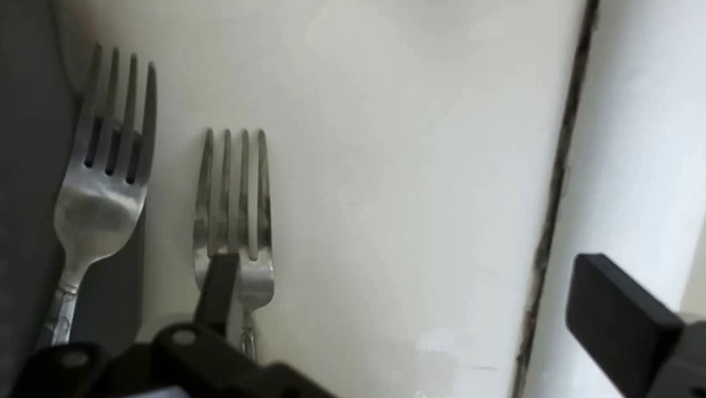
how far is the silver fork at (256, 283) from the dish rack at (30, 232) in real life
[mm]

74

How far does the camera sit from the dish rack at (30, 232)? [mm]

185

depth of the silver fork at (256, 283)
[mm]

198

depth of the point at (653, 324)
[mm]

132

What's the camera's distance to the point at (66, 51)? [mm]

171

